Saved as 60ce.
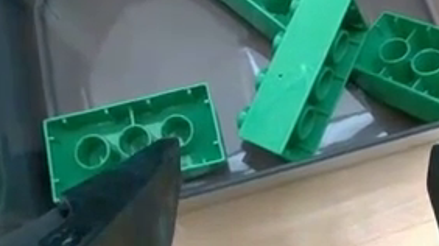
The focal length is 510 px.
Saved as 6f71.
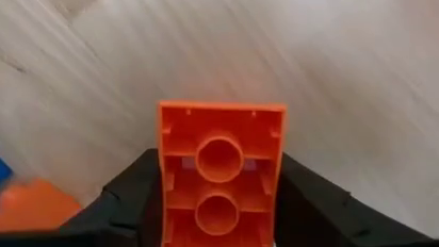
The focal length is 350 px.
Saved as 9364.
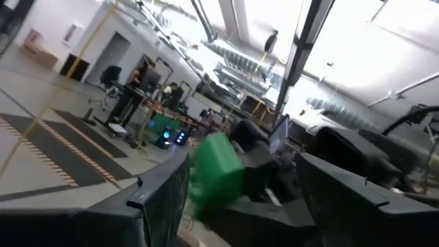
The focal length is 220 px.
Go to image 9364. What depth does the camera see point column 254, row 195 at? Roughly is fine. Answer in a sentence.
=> The range from the camera to point column 254, row 195 is 197 millimetres.
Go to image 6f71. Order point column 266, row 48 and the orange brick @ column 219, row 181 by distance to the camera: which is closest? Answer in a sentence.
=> Depth-wise, of point column 266, row 48 and the orange brick @ column 219, row 181, the nearer is the orange brick @ column 219, row 181.
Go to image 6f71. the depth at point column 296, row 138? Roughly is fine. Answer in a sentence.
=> As far as I can tell, point column 296, row 138 is 117 millimetres from the camera.
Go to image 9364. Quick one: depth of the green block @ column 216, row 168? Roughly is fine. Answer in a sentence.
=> The distance from the camera to the green block @ column 216, row 168 is 117 millimetres.
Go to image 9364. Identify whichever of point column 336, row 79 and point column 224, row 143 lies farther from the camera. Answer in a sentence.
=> Seen from the camera, of point column 336, row 79 and point column 224, row 143 the further one is point column 336, row 79.
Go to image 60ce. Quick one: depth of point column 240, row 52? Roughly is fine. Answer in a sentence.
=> Point column 240, row 52 sits 225 millimetres from the camera.
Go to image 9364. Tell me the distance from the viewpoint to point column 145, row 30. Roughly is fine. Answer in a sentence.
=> The distance from the camera to point column 145, row 30 is 5336 millimetres.
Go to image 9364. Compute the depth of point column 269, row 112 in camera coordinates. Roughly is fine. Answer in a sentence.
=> Point column 269, row 112 lies at roughly 5472 millimetres from the camera.
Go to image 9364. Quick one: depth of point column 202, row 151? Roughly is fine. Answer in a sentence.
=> The distance from the camera to point column 202, row 151 is 128 millimetres.
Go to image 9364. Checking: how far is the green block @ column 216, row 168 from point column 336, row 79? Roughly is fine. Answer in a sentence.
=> The segment joining the green block @ column 216, row 168 and point column 336, row 79 has a length of 4956 millimetres.
